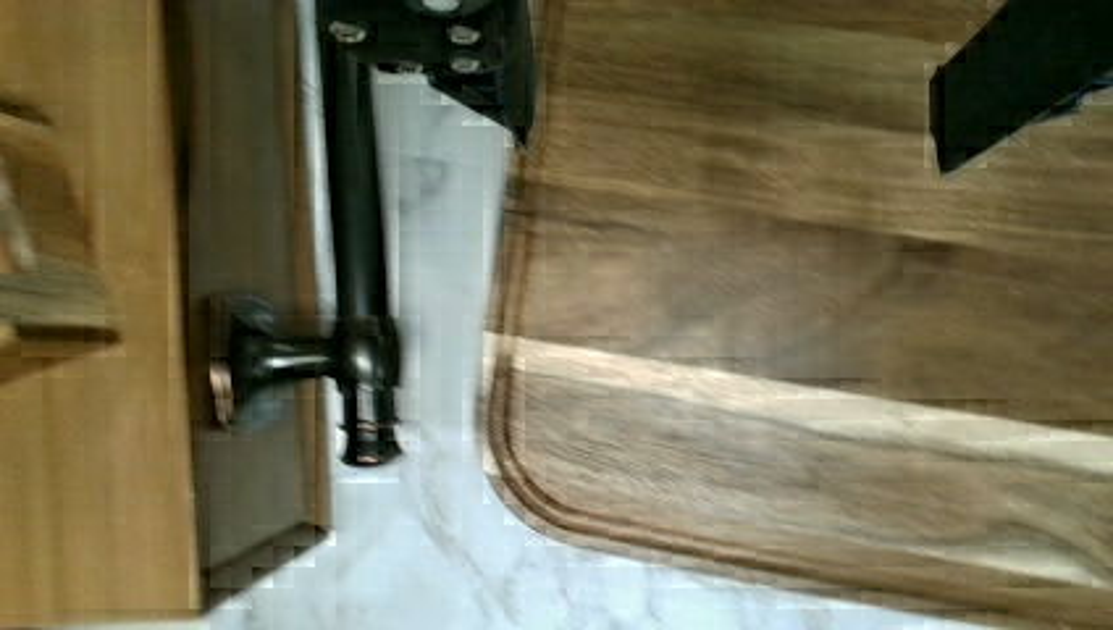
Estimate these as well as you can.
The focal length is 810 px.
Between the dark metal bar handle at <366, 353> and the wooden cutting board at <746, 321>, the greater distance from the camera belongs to the wooden cutting board.
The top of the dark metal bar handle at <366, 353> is 0.083 m above the countertop.
